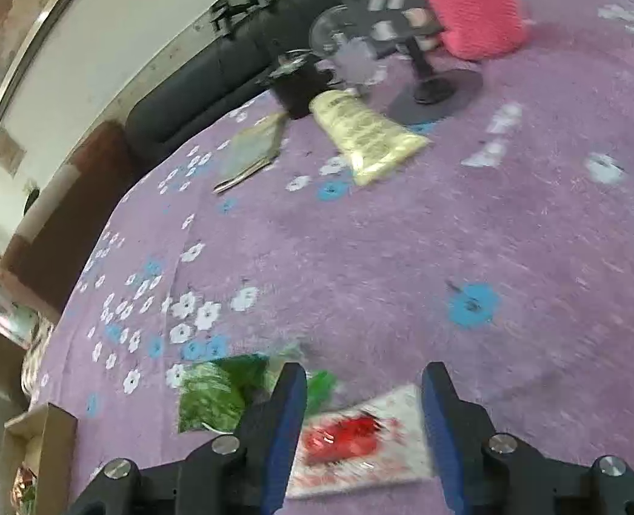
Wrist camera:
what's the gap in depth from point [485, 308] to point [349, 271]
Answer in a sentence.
Point [349, 271] is more remote from the camera than point [485, 308] by 60 mm.
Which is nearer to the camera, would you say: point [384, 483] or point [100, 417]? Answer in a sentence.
When point [384, 483] and point [100, 417] are compared by distance to the camera, the closer is point [384, 483].
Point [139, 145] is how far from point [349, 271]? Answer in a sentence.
The real-world distance between point [349, 271] and point [139, 145] is approximately 1643 mm.
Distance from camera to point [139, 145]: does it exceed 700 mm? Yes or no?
yes
